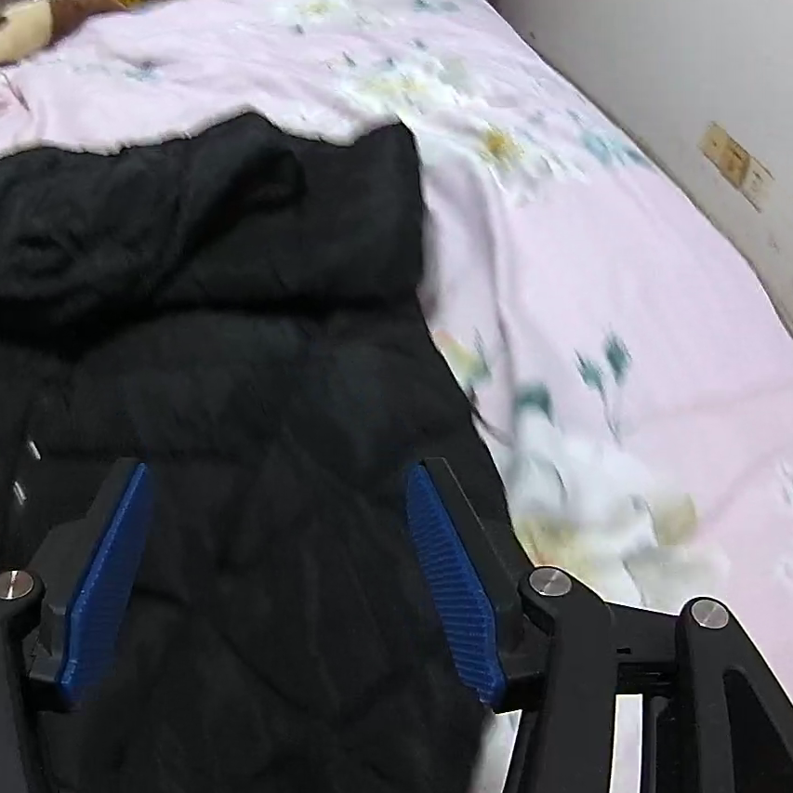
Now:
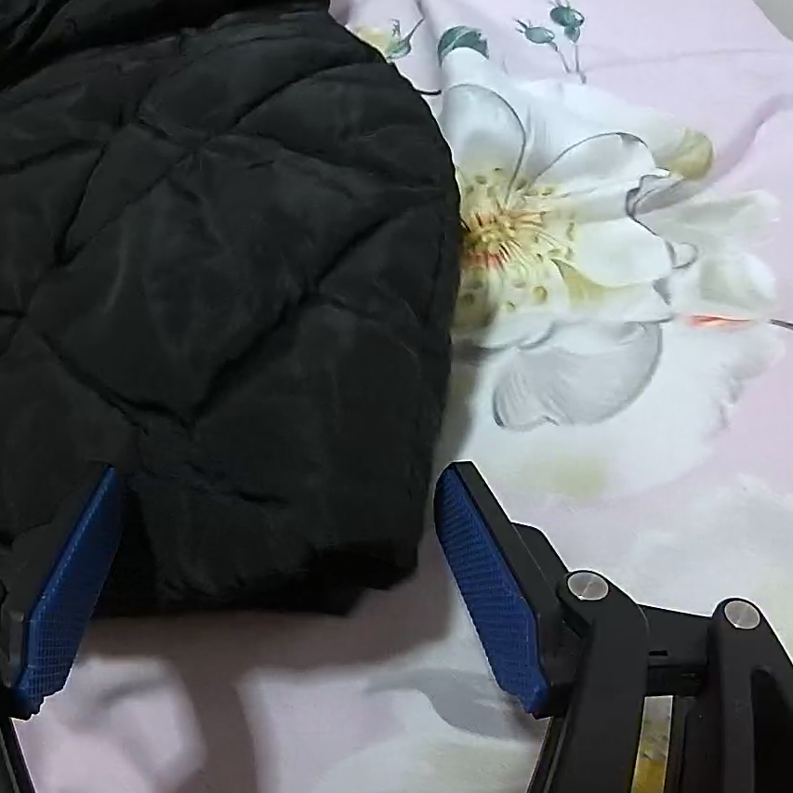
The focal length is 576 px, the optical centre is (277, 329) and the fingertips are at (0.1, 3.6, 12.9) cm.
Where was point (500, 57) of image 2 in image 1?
[560, 410]
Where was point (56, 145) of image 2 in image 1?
[205, 447]
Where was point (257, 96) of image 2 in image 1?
[384, 466]
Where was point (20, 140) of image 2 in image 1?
[169, 428]
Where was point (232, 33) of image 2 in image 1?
[351, 353]
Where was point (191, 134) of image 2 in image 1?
[328, 479]
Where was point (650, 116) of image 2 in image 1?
[660, 482]
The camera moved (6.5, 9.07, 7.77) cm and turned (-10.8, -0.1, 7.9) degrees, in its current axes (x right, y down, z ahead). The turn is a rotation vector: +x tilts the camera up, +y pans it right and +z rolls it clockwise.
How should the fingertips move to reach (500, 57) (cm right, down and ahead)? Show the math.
In image 1: (560, 410)
Lens distortion: too large to triangulate
Depth ≈ 22.9 cm
Right of the camera ≈ 10.3 cm
Down from the camera ≈ -12.6 cm
Offset = (right, down, depth) - fingertips = (10.3, -12.6, 22.9) - (0.1, 3.6, 12.9) = (10.2, -16.2, 10.0) cm
Is that point where the fingertips would close? no
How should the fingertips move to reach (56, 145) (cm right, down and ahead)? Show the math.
In image 1: (205, 447)
Lens distortion: too large to triangulate
Depth ≈ 22.6 cm
Right of the camera ≈ -9.5 cm
Down from the camera ≈ -8.0 cm
Offset = (right, down, depth) - fingertips = (-9.5, -8.0, 22.6) - (0.1, 3.6, 12.9) = (-9.6, -11.6, 9.7) cm
Is that point where the fingertips would close? no
